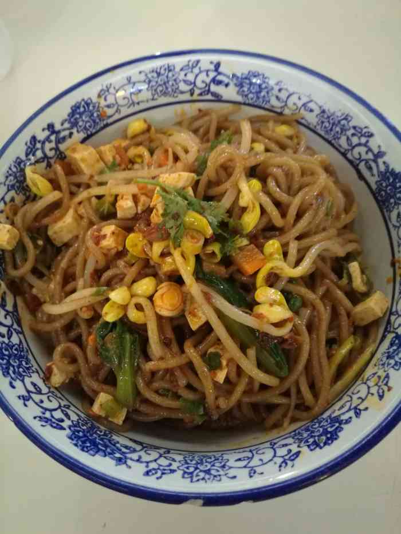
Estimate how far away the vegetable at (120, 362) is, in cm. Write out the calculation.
Opposite edges: (116, 321), (129, 409)
Physical size ≈ 4.0 cm
Size in pixels = √((129 − 116)² + (409 − 321)²) = 89 px
Focal length ≈ 420 px
Distance from the camera = focal length × physical size ÷ size in pixels = 420 × 4.0 ÷ 89 = 18.9 cm
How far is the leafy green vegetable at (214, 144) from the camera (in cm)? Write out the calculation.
Opposite edges: (231, 131), (196, 169)
Physical size ≈ 2.8 cm
Size in pixels = √((231 − 196)² + (169 − 131)²) = 52 px
Distance from the camera = focal length × physical size ÷ size in pixels = 420 × 2.8 ÷ 52 = 22.6 cm
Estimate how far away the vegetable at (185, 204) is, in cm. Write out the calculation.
Opposite edges: (138, 182), (230, 218)
Physical size ≈ 4.8 cm
Size in pixels = √((230 − 138)² + (218 − 182)²) = 99 px
Distance from the camera = focal length × physical size ÷ size in pixels = 420 × 4.8 ÷ 99 = 20.4 cm
